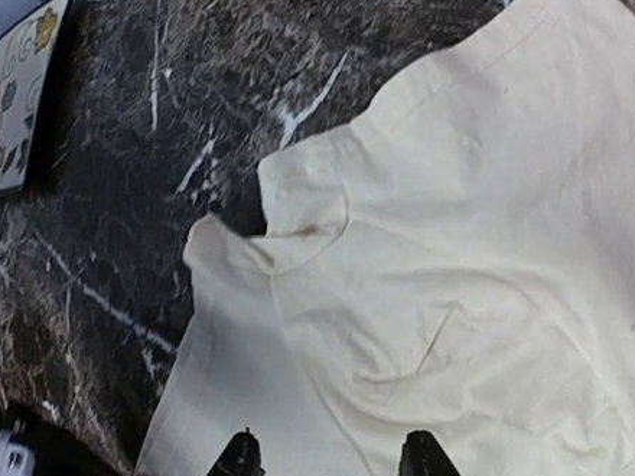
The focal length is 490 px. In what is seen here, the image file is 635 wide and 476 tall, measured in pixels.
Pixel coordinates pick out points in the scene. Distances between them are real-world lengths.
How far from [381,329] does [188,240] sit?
5.06 inches

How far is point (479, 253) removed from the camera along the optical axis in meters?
0.19

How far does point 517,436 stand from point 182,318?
18.7 cm

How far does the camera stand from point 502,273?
0.604 ft

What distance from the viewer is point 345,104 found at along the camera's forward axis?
0.765ft

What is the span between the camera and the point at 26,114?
416 millimetres

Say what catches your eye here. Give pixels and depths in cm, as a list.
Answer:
- cloth [501,293]: 18.3 cm

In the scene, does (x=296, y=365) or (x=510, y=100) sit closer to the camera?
(x=510, y=100)

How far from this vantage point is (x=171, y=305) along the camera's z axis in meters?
0.28

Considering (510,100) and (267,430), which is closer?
(510,100)

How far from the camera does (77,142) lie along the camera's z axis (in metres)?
0.37

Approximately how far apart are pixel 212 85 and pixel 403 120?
13.0 cm

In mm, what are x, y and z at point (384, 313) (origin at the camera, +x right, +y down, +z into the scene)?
(28, 32, 208)

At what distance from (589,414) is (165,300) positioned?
0.23m

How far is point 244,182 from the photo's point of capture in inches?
10.27

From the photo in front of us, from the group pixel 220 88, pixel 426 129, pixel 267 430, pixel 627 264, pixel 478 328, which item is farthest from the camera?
pixel 220 88

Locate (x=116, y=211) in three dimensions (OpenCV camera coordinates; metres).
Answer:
(-0.138, -0.018, 0.321)

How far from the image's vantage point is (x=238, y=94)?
0.896 ft
